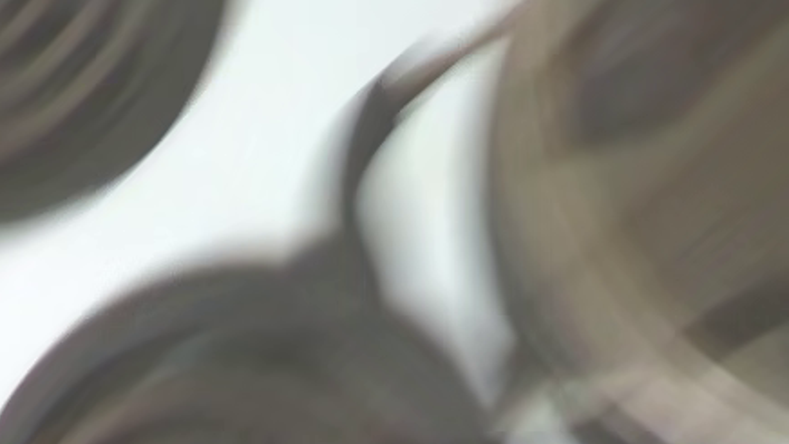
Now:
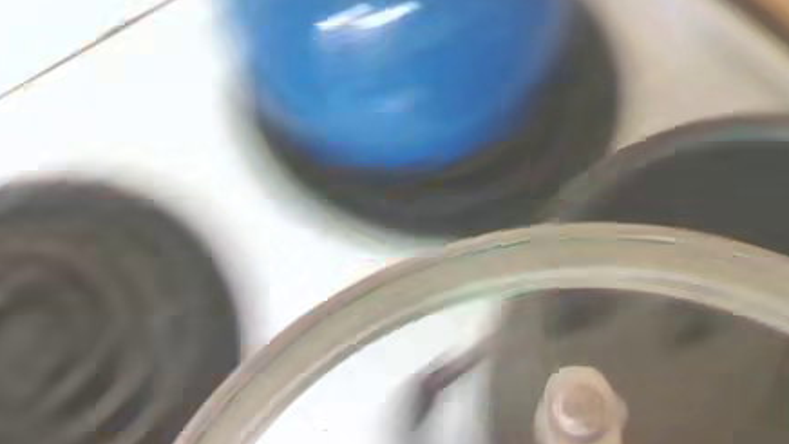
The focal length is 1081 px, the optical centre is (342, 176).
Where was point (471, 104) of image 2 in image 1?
out of view
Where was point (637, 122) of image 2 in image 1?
out of view
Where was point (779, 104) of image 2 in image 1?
out of view
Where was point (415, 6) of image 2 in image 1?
out of view
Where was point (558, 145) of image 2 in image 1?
out of view
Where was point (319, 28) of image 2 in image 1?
out of view
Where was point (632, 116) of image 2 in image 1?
out of view
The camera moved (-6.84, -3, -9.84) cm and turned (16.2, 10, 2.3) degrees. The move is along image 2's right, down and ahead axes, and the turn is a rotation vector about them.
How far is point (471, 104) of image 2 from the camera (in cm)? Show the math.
Match in image 1: out of view, so can't triangulate
Depth ≈ 46.2 cm
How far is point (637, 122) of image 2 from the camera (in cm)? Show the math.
Match in image 1: out of view, so can't triangulate
Depth ≈ 52.6 cm
